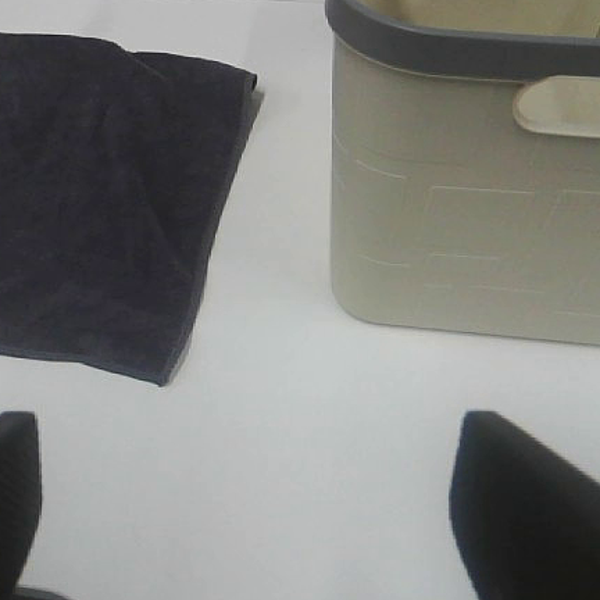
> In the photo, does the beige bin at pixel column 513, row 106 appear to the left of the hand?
no
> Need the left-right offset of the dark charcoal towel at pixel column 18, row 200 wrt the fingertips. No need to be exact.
I'd say 158 millimetres to the left.
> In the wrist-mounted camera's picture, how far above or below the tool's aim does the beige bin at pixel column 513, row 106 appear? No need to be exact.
Move 37 millimetres up.
